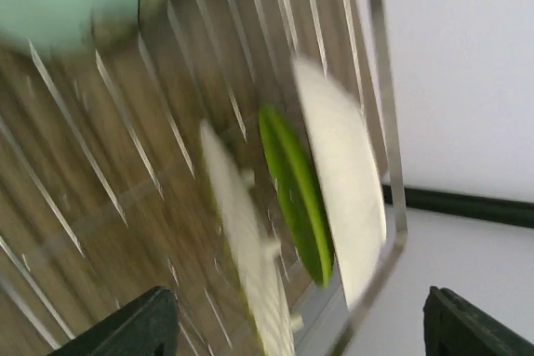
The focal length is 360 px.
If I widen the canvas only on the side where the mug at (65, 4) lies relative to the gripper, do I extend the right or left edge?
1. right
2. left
2
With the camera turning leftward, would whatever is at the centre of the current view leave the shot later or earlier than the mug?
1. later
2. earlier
2
